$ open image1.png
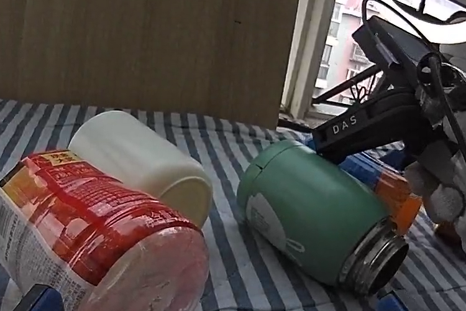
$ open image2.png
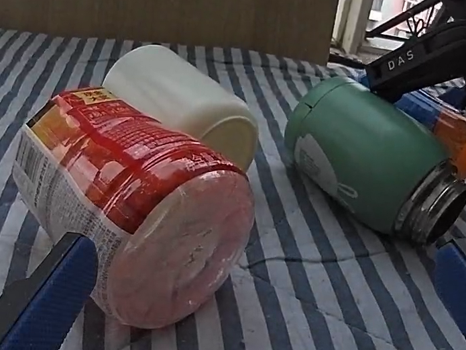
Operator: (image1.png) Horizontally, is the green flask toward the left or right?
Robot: Right
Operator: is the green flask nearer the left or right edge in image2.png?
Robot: Right
